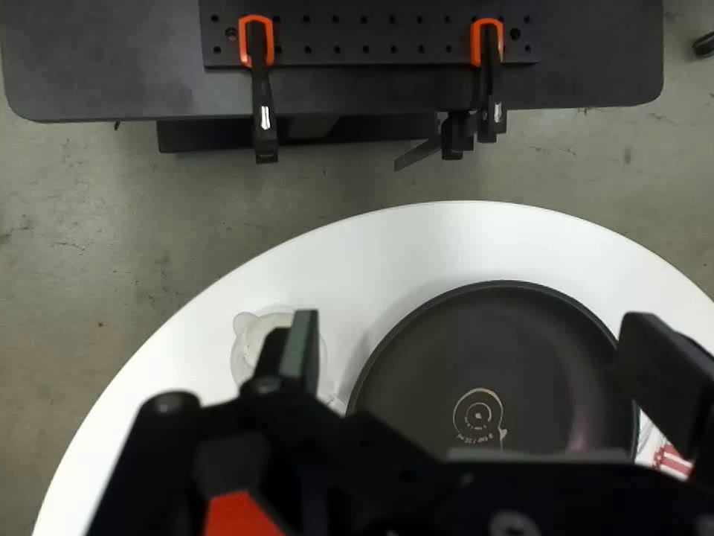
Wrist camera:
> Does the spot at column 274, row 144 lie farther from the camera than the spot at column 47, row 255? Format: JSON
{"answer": false}
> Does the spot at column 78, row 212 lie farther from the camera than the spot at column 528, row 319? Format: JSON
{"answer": true}
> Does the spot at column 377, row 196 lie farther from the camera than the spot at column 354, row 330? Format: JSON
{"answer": true}
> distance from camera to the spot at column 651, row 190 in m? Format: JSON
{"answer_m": 1.51}
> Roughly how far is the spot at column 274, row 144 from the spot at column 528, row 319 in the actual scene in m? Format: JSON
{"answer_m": 0.32}
